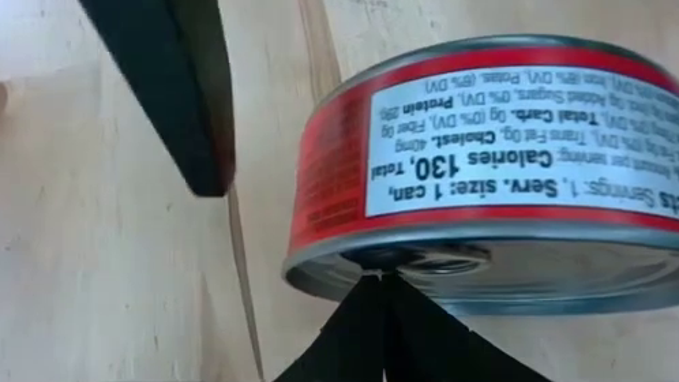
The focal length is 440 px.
How far back from the lens is the point at (273, 354) (millimetres)? Reply in plain English.
=> Measured from the camera, the point at (273, 354) is 130 millimetres away.
For my depth test, please say which of the point at (167, 261) and the point at (341, 369) is the farther object. Reply in plain English.
=> Of the point at (167, 261) and the point at (341, 369), the one with the larger depth is the point at (167, 261).
Tell me how far into the scene the point at (367, 208) sits, measured from the camera. Report lengths in millimetres. Reply in plain English.
=> In camera coordinates, the point at (367, 208) has a depth of 68 millimetres.
Quick one: depth of the point at (68, 175) (millimetres)? Reply in plain English.
=> The point at (68, 175) has a depth from the camera of 152 millimetres.
Work out how far the point at (75, 242) is from the camera's viewpoint. Report lengths in millimetres. Reply in plain English.
=> The camera sees the point at (75, 242) at a depth of 143 millimetres.
Checking: how far is the point at (291, 60) from my camera right now (millimetres)? Reply in plain English.
=> The point at (291, 60) lies at roughly 165 millimetres from the camera.
Distance, the point at (367, 208) to the point at (68, 175) (millimetres)? Reply in plain English.
=> As the crow flies, the point at (367, 208) to the point at (68, 175) is 129 millimetres.
